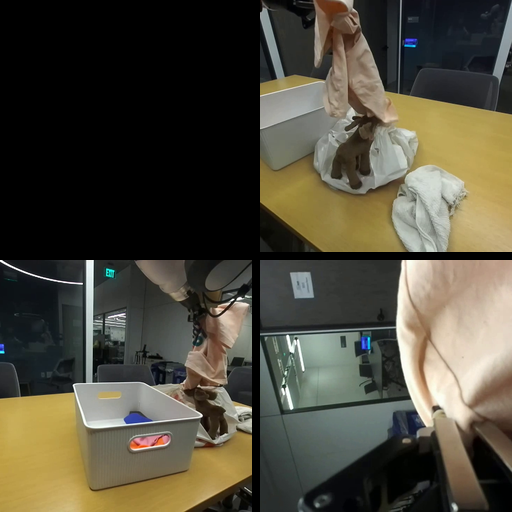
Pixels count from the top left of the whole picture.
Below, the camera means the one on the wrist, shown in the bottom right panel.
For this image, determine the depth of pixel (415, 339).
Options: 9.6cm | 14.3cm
14.3cm
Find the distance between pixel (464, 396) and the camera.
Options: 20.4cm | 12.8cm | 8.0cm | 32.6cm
12.8cm
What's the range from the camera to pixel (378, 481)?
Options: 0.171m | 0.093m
0.093m
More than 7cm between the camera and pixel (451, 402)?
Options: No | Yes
Yes
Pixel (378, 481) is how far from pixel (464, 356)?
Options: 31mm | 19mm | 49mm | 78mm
78mm
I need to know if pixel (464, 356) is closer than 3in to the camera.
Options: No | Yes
No
